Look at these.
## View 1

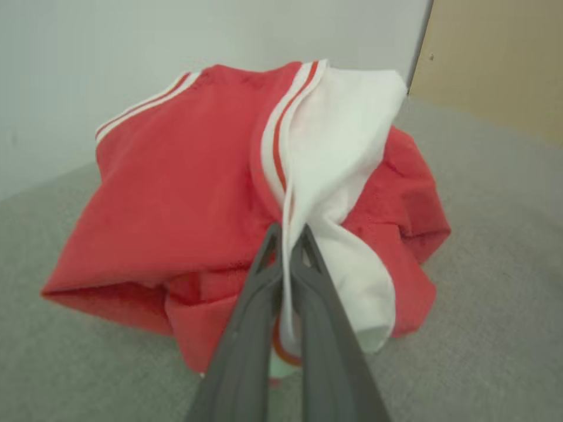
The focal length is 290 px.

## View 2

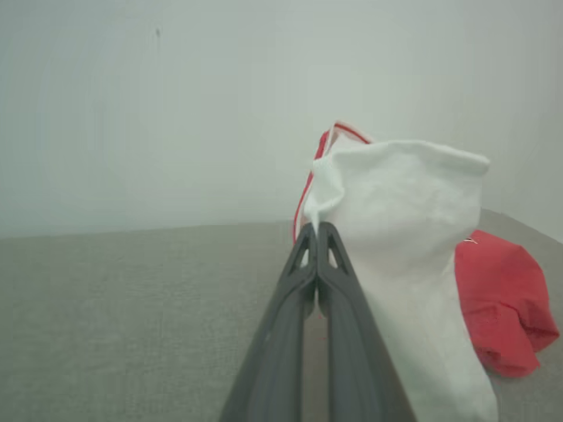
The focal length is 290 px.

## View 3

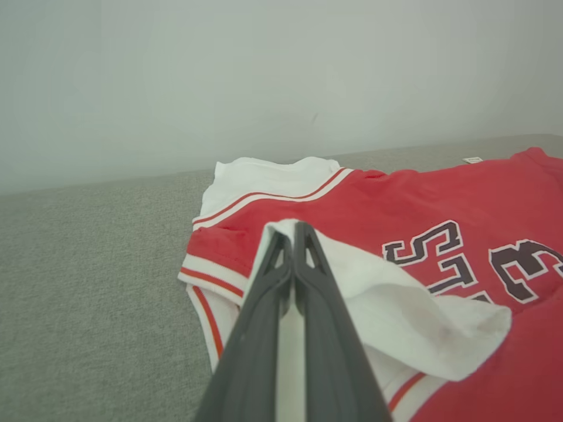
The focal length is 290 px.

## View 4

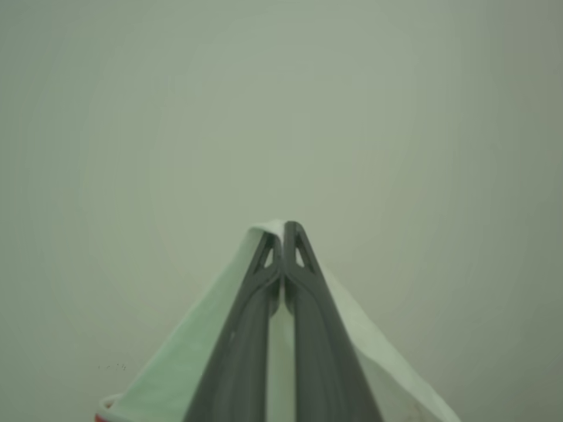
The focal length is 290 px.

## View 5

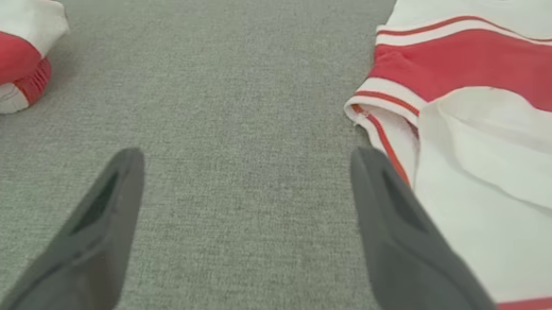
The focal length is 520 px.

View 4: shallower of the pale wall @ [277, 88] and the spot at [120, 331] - the spot at [120, 331]
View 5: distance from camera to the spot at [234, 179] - 231 millimetres
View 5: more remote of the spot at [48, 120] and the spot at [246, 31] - the spot at [246, 31]
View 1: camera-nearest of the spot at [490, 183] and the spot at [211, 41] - the spot at [490, 183]
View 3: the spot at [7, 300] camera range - 171 millimetres
